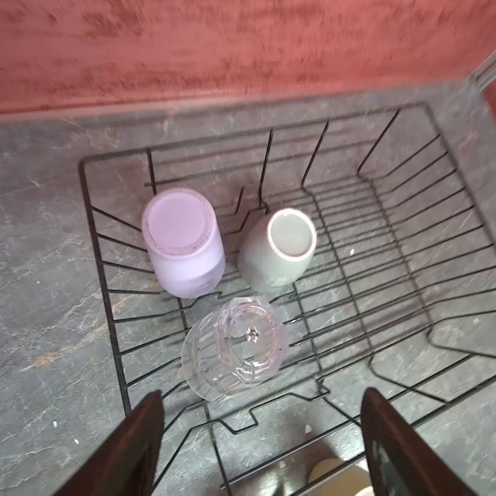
Suppose I mirror this picture across its vertical axis. Would the rack at column 406, row 315 then appear on the right or left?
left

Making a two-panel strip of the lilac tumbler at column 178, row 222 and the mug at column 277, row 250 arranged as they are in the photo, which panel goes on the right, the mug at column 277, row 250 or the lilac tumbler at column 178, row 222?
the mug

When the mug at column 277, row 250 is pulled away from the lilac tumbler at column 178, row 222, which side of the mug at column 277, row 250 goes first, right or left?
right

To centre the rack at column 406, row 315 in the photo, should the rack at column 406, row 315 be slid left or right, as seen from the camera?
left

